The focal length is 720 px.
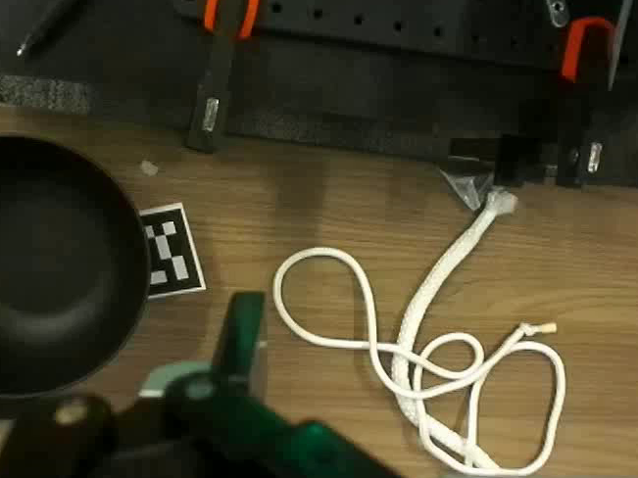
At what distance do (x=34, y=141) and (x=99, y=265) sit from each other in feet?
0.364

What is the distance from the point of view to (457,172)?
56.7cm

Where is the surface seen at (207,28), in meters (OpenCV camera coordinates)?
(-0.068, -0.128, 0.436)

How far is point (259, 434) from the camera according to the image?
0.323 ft

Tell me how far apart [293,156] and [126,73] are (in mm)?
156

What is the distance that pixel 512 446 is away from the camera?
625 mm

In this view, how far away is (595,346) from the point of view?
61.8 centimetres

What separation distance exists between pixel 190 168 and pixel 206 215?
38mm

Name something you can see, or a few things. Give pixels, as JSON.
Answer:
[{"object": "thin rope", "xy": [373, 341]}, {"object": "thick rope", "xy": [411, 325]}]

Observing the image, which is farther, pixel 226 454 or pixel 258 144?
pixel 258 144

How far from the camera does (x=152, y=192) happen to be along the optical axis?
54.3 cm

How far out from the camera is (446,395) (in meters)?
0.606

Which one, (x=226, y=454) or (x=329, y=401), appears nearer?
(x=226, y=454)

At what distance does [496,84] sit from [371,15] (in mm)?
95

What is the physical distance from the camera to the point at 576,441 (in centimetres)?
63.3

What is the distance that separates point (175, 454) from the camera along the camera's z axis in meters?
0.112

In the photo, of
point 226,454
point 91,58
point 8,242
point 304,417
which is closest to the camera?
point 226,454

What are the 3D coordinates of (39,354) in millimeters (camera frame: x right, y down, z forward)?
(-202, 83, 523)
